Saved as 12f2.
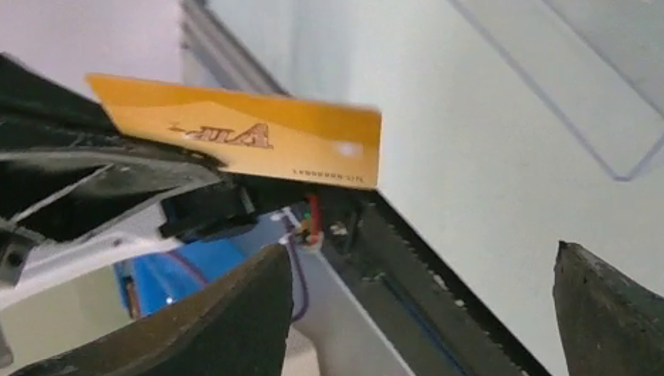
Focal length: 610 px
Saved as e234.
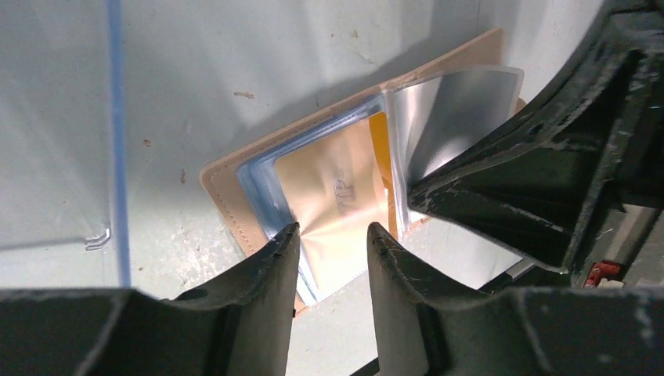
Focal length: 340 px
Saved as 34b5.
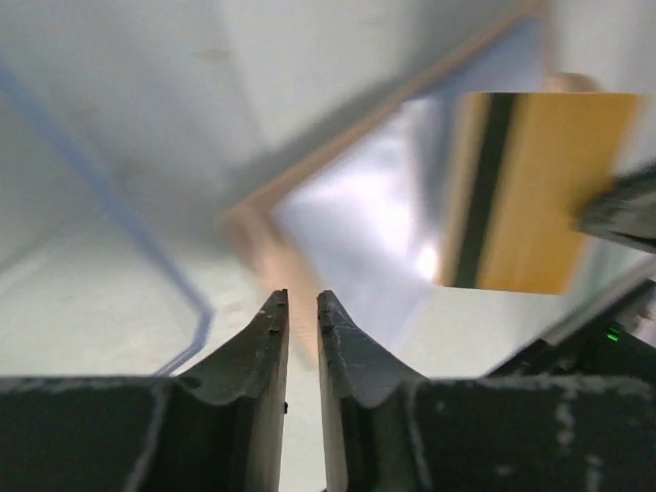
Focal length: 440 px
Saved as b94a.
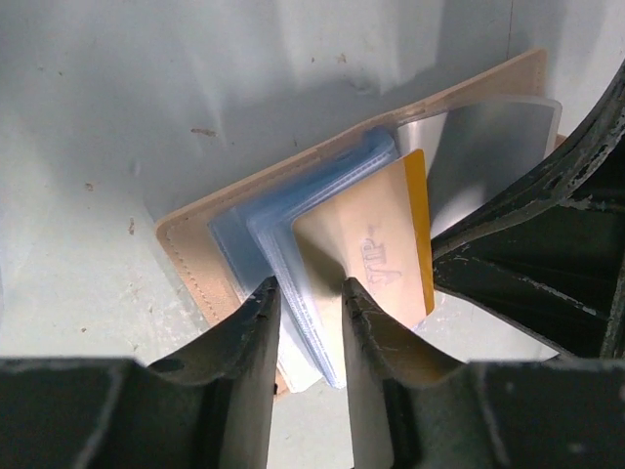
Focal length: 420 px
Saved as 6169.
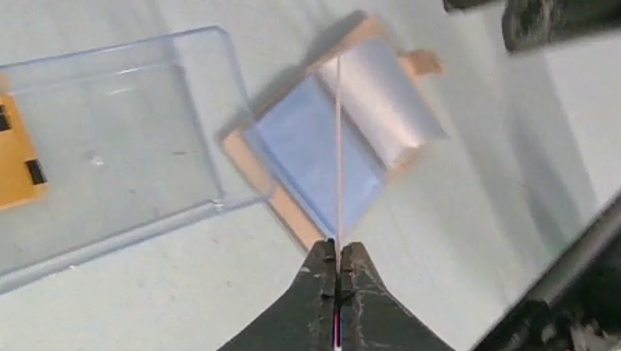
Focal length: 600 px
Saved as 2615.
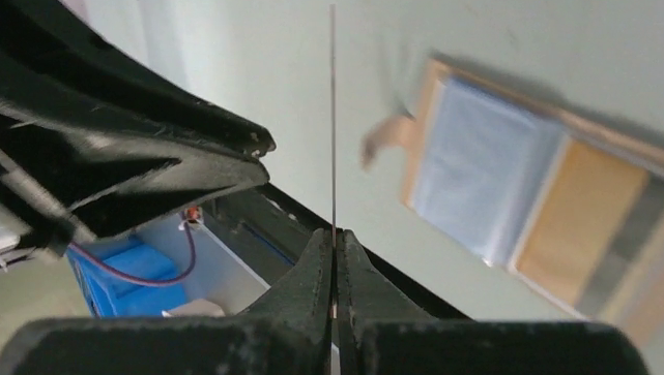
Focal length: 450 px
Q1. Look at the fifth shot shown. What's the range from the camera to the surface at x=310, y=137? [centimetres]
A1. 40.1cm

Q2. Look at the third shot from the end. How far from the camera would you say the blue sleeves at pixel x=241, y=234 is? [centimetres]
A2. 14.0cm

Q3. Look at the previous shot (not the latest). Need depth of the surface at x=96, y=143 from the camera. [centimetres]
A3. 33.5cm

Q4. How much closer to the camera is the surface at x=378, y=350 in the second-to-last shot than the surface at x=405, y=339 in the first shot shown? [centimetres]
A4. 48.3cm

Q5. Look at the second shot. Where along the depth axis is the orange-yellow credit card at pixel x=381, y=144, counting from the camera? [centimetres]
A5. 15.7cm

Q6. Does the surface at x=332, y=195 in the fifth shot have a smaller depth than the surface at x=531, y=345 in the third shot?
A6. no

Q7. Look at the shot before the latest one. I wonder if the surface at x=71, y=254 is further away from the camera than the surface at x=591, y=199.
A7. no

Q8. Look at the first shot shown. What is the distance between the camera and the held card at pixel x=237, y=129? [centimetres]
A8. 19.3cm

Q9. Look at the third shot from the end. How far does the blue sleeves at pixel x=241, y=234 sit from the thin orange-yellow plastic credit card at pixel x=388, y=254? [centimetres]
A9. 5.4cm

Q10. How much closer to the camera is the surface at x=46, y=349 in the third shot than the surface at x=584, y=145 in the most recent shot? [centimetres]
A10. 8.6cm

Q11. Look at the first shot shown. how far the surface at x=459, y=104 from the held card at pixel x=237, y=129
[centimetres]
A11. 26.2cm

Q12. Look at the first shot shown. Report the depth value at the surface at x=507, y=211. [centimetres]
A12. 41.1cm

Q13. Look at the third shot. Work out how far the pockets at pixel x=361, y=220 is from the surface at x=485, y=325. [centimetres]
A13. 15.1cm

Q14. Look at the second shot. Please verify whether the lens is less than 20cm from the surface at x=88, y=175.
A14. yes

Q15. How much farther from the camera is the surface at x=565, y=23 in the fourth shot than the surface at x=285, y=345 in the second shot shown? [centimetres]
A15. 4.9cm

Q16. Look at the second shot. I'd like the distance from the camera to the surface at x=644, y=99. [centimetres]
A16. 9.6cm

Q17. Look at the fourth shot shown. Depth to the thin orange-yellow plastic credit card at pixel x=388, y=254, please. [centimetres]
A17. 15.5cm

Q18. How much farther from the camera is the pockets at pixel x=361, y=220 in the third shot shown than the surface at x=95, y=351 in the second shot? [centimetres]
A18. 14.4cm

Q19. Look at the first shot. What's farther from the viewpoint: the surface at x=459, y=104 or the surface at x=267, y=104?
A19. the surface at x=459, y=104

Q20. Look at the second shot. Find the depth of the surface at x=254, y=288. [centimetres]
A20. 7.9cm

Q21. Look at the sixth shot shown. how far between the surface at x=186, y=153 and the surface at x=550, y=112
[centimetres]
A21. 17.0cm

